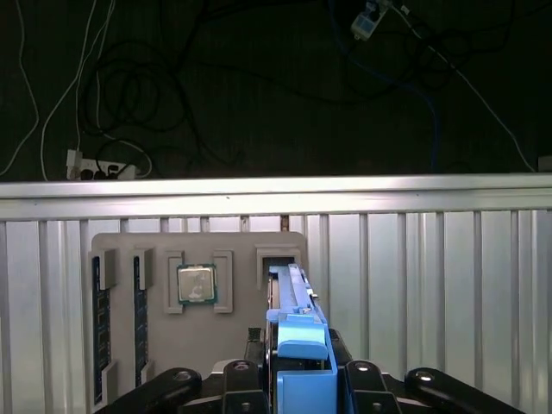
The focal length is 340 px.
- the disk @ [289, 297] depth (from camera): 7 in
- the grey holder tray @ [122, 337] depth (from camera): 13 in
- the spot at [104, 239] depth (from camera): 13 in
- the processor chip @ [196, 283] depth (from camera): 13 in
